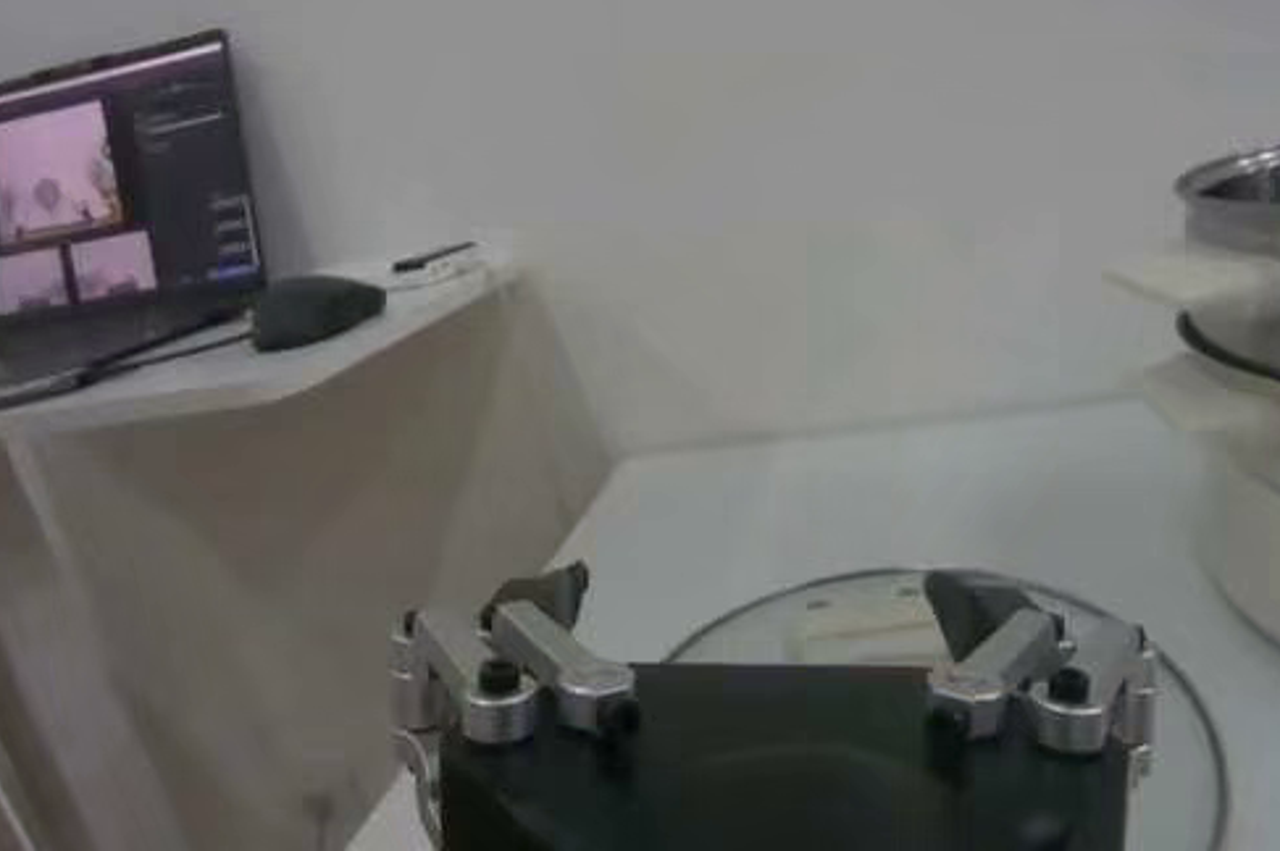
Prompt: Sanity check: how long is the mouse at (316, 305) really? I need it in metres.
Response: About 0.089 meters, I think.

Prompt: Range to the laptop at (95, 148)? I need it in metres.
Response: Maybe 0.827 meters.

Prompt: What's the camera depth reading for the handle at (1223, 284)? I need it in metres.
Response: Roughly 0.342 meters from the viewpoint.

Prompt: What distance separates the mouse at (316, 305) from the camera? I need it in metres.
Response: Close to 0.575 meters.

